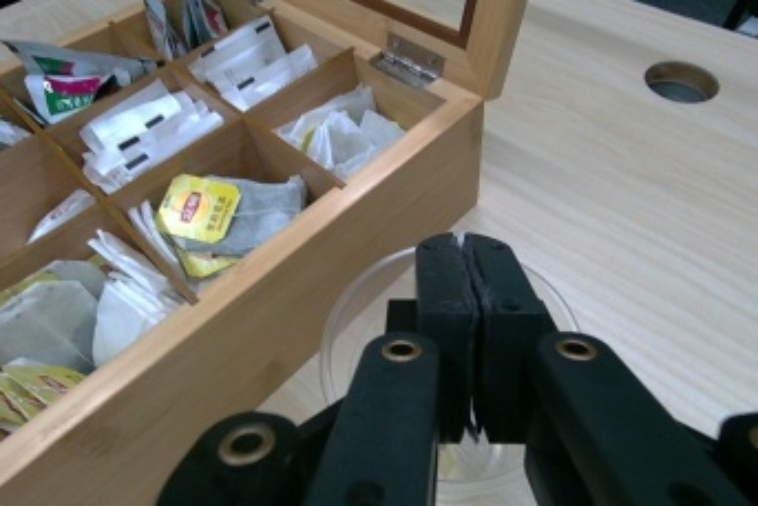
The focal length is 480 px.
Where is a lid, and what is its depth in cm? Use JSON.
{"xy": [376, 7], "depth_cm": 24.8}
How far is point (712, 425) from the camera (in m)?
0.200
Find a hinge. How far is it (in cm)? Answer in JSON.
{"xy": [405, 60], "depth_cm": 24.4}
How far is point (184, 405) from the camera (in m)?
0.176
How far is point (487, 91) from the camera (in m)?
0.223
